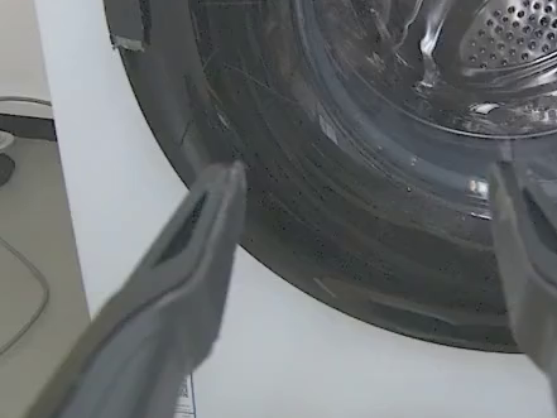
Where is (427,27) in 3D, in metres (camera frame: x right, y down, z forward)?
(0.097, -0.121, 0.393)

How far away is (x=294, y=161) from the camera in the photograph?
0.394 m

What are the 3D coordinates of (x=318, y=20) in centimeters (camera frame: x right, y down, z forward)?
(2.4, -11.8, 38.1)

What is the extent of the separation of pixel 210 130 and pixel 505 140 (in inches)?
8.14

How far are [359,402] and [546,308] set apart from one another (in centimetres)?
51.3

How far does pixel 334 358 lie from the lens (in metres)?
0.527

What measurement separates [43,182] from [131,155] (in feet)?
2.135

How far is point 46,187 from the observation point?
3.338 ft

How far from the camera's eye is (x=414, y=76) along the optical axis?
41.0 cm

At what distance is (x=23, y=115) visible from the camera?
1088 millimetres

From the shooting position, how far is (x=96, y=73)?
399mm

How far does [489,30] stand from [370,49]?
3.20 inches

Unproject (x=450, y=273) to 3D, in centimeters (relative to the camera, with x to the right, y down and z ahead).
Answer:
(11.4, 4.4, 41.2)

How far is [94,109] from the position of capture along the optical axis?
0.417 metres

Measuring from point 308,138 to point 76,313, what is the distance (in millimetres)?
512

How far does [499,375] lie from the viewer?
51.1cm

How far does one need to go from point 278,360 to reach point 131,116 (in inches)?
9.53

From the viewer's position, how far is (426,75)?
1.347 feet
